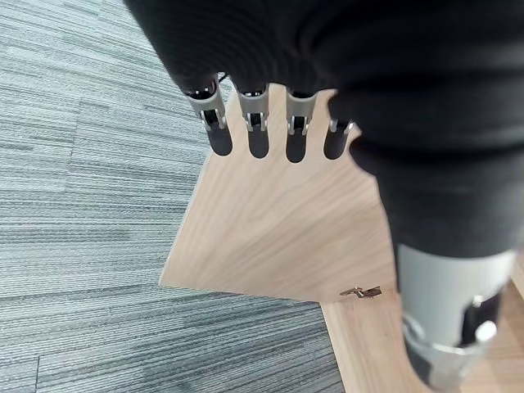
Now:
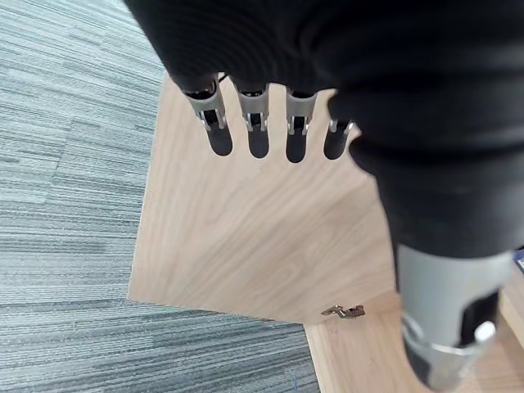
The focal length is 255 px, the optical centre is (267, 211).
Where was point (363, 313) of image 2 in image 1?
[379, 292]
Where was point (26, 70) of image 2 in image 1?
[26, 47]
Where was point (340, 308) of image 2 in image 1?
[359, 289]
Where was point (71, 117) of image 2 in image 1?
[78, 98]
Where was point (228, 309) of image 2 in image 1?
[252, 291]
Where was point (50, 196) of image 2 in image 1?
[68, 184]
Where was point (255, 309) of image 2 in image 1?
[278, 291]
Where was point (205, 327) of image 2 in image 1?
[230, 307]
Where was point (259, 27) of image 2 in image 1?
on the gripper
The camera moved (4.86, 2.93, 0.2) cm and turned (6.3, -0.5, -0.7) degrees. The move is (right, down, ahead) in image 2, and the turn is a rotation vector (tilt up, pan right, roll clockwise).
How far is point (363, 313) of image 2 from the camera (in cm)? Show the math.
Same point in image 1: (379, 292)
Lens distortion: small
Corrected for the turn = (379, 292) rotated by (-6.3, 0.5, 0.7) degrees = (385, 326)
Shift in x = 385 - 363 = 22 px
Pixels from centre = 385 - 267 = 118 px
Depth = (focal length * move right - pixels from centre * move ahead) / shift = (255 * 4.86 - 118 * 0.2) / 22 = (1239.3 - 23.6) / 22 = 1215.7 / 22 = 55.3 cm
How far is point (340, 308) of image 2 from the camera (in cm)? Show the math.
Same point in image 1: (359, 289)
Lens distortion: small
Corrected for the turn = (359, 289) rotated by (-6.3, 0.5, 0.7) degrees = (364, 322)
Shift in x = 364 - 340 = 24 px
Pixels from centre = 364 - 267 = 97 px
Depth = (focal length * move right - pixels from centre * move ahead) / shift = (255 * 4.86 - 97 * 0.2) / 24 = (1239.3 - 19.4) / 24 = 1219.9 / 24 = 50.8 cm
